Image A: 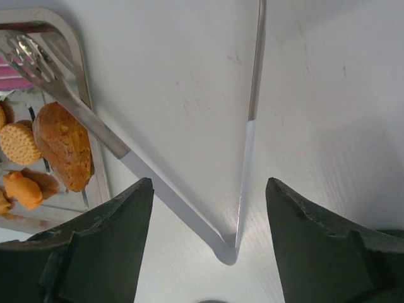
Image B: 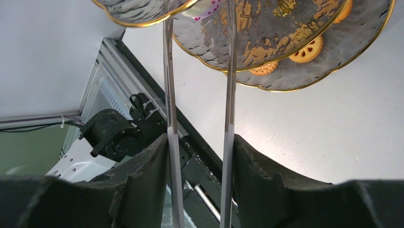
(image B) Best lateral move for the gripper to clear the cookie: left.
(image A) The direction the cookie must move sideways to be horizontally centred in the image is right.
